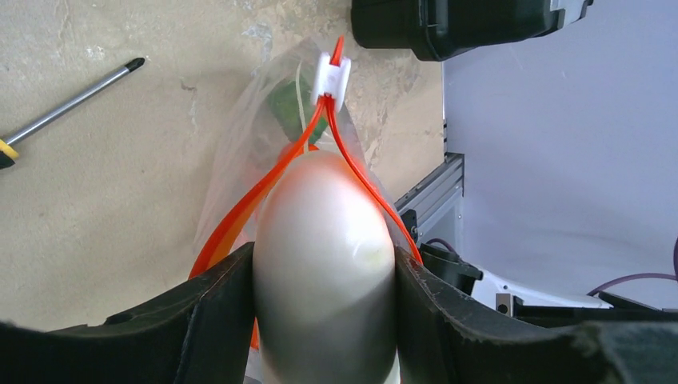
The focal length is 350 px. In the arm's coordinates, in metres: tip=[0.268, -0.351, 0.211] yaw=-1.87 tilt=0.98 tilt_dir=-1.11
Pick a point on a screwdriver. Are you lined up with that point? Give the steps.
Screwdriver: pixel (8, 154)
Spot straight below the gripper: (152, 184)
Gap right in the picture: about -0.082 m
Gap up in the picture: about 0.032 m
Picture right, in the arm's axes = (cos(yaw), sin(yaw)) = (cos(-1.87), sin(-1.87)) = (-0.295, -0.956)
Picture up, in the arm's axes = (-sin(yaw), cos(yaw)) = (0.956, -0.295)
Move = gap right * picture right + gap up * picture up = -0.082 * (-0.295, -0.956) + 0.032 * (0.956, -0.295) = (0.055, 0.069) m
Goal = tip + move = (0.268, -0.351) + (0.055, 0.069) = (0.323, -0.282) m
Distance to move = sqrt(0.055^2 + 0.069^2) = 0.088 m
Lined up (within 0.02 m)? 0.088 >= 0.02, so no
